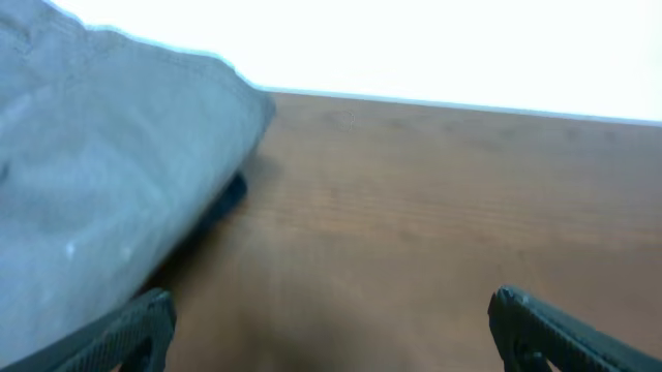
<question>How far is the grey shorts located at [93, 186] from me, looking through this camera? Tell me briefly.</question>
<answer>Close to 182 millimetres.</answer>
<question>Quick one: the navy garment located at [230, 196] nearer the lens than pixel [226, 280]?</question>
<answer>no</answer>
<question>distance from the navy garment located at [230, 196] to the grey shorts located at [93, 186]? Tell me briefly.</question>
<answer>Straight line: 174 millimetres.</answer>
